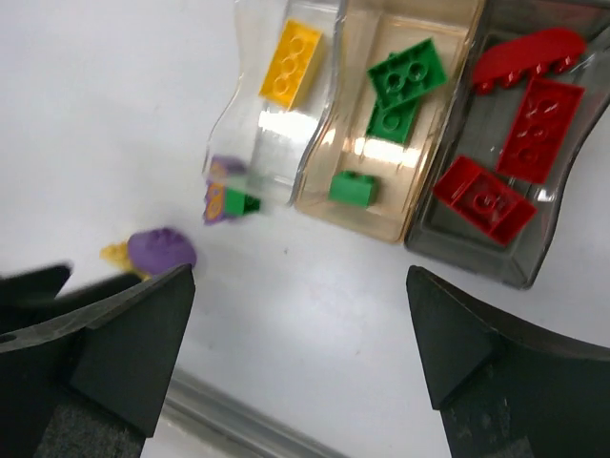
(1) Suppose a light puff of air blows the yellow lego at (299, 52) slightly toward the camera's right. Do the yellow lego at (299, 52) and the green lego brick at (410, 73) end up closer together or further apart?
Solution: closer together
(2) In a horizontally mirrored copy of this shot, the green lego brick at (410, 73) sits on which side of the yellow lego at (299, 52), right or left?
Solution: left
